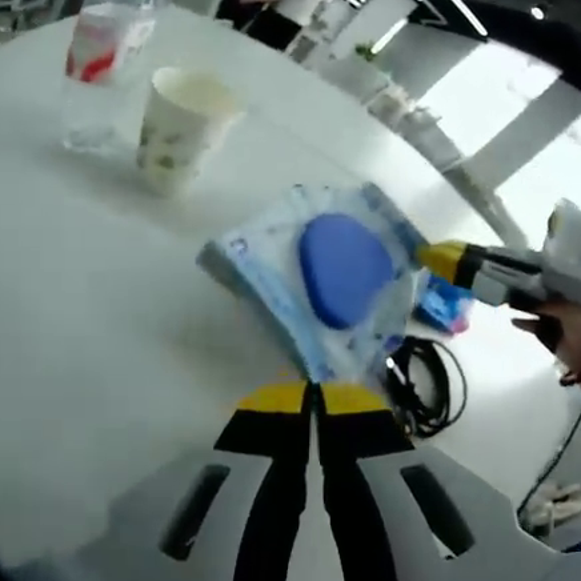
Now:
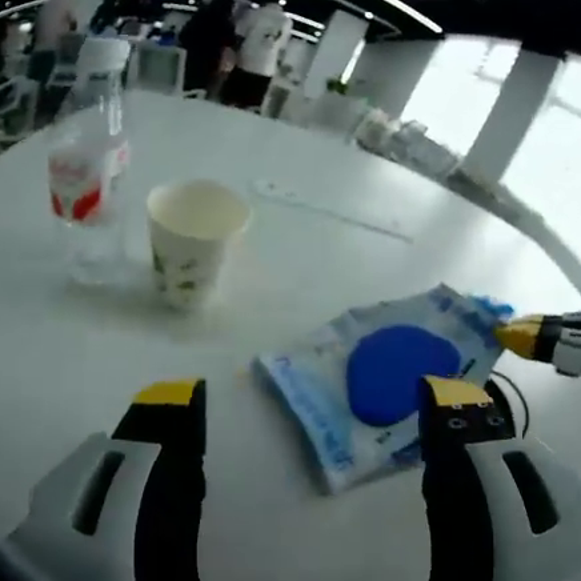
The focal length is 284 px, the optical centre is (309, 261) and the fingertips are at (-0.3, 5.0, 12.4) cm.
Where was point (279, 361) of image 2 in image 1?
[237, 245]
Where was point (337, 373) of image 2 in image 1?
[292, 260]
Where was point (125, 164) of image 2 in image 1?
[144, 41]
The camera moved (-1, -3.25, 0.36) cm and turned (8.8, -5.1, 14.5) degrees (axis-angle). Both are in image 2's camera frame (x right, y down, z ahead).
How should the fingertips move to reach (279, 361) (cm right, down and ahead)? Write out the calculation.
Same point in image 1: (237, 245)
Lens distortion: too large to triangulate
Estimated depth ≈ 18.6 cm
Right of the camera ≈ -2.1 cm
Down from the camera ≈ 6.9 cm
From the fingertips = (right, down, depth) - fingertips = (-2.1, 6.9, 18.6) - (-0.3, 5.0, 12.4) = (-1.8, 1.9, 6.2) cm
Would the fingertips close on that exact spot? no
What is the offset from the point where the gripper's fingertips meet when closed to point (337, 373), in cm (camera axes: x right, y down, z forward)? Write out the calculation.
Same point in image 1: (292, 260)
Lens distortion: too large to triangulate
Estimated depth ≈ 19.1 cm
Right of the camera ≈ 2.0 cm
Down from the camera ≈ 8.0 cm
From the fingertips = (right, down, depth) - fingertips = (2.0, 8.0, 19.1) - (-0.3, 5.0, 12.4) = (2.3, 3.0, 6.7) cm
Would the fingertips close on that exact spot? no
